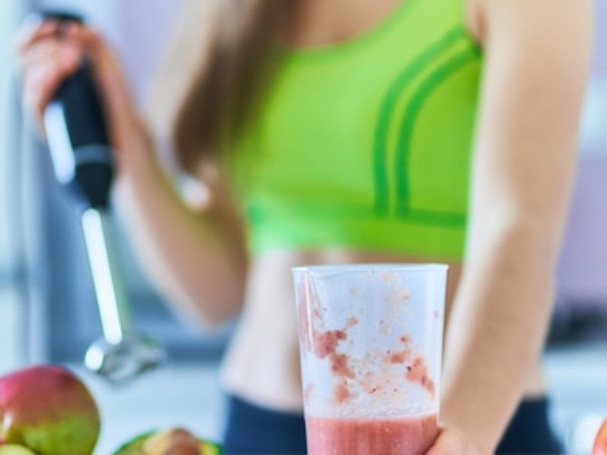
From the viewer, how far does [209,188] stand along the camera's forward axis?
1628 mm

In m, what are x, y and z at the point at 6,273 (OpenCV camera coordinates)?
(-0.62, 0.09, 2.84)

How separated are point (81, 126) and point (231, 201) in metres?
0.41

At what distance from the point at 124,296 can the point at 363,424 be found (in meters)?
0.45

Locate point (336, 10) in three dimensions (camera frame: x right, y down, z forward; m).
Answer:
(0.04, -0.23, 1.47)

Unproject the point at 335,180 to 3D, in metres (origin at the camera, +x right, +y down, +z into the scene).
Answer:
(0.03, -0.05, 1.41)

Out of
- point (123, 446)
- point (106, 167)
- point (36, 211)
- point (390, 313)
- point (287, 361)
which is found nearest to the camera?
point (390, 313)

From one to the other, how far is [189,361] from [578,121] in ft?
5.48

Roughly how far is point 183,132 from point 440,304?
2.66 feet

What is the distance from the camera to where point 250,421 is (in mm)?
1458

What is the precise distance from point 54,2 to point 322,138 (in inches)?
64.9

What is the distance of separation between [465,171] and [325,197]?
0.48 ft

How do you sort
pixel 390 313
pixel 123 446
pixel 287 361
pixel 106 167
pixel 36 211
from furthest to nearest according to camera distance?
pixel 36 211 → pixel 287 361 → pixel 106 167 → pixel 123 446 → pixel 390 313

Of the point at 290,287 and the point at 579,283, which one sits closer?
the point at 290,287

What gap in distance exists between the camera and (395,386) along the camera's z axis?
2.47ft

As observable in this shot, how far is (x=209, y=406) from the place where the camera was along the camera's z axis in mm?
2703

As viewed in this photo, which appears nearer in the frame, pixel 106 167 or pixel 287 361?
pixel 106 167

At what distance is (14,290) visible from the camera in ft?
9.25

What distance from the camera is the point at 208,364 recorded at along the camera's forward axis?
275 centimetres

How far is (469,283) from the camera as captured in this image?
1.03 m

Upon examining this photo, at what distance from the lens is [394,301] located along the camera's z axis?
75 cm

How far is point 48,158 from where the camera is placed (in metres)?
2.92

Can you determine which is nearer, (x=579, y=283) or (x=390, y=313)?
(x=390, y=313)
